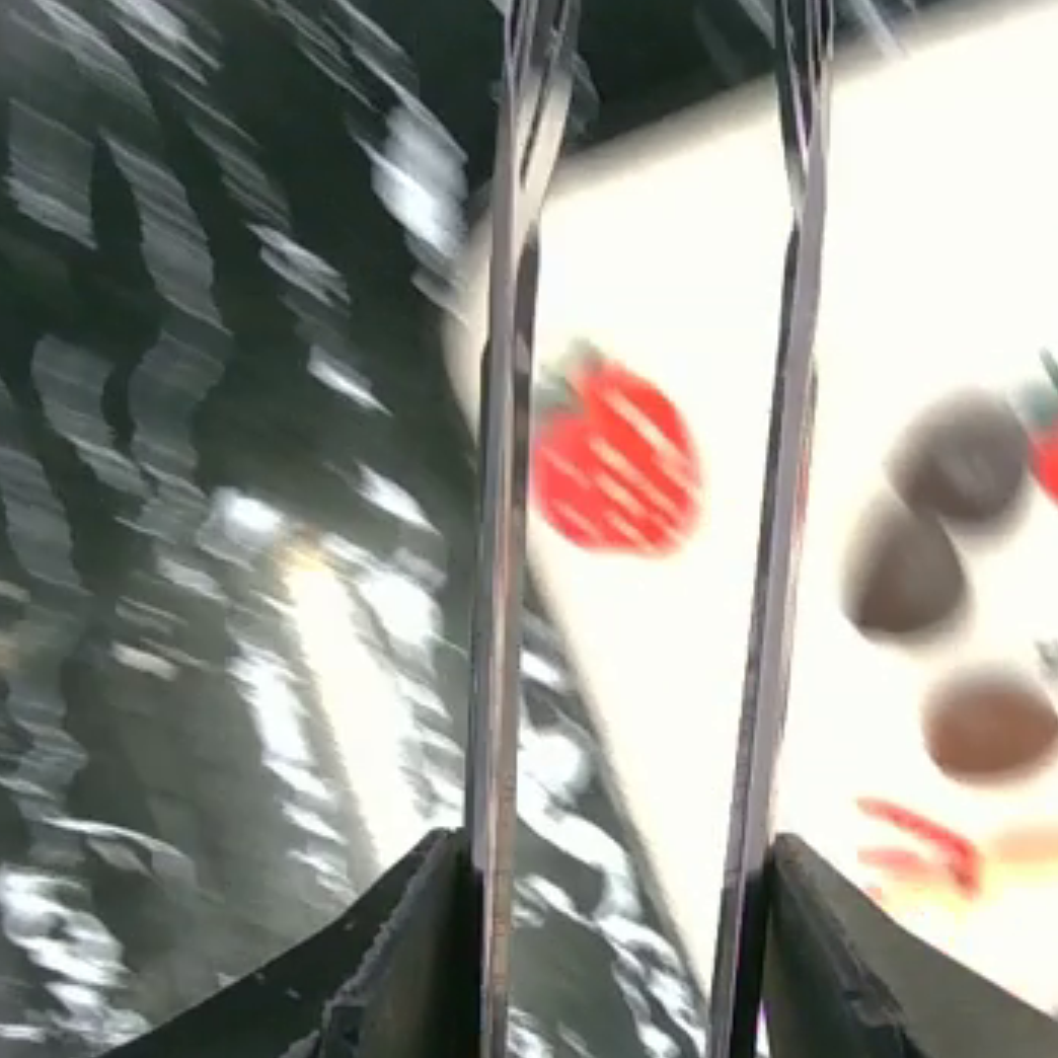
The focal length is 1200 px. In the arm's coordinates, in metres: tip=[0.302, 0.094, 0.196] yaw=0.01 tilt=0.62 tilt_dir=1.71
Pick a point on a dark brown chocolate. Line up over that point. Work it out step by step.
Dark brown chocolate: at (962, 457)
Going straight down, the gripper lands at: (683, 605)
Gap right in the image ≈ 0.072 m
Gap up in the image ≈ 0.039 m
Image right, in the arm's axes = (cos(yaw), sin(yaw)) = (cos(0.01), sin(0.01)) = (1.000, 0.010)
Image up, in the arm's axes = (-sin(yaw), cos(yaw)) = (-0.010, 1.000)
Move = gap right · image right + gap up · image up = 0.072 · (1.000, 0.010) + 0.039 · (-0.010, 1.000) = (0.072, 0.040) m
New position = tip + move = (0.302, 0.094) + (0.072, 0.040) = (0.374, 0.134) m
Length of the move = √(0.072² + 0.040²) = 0.082 m
Lined up before the move (within 0.02 m)? 0.082 ≥ 0.02, so no
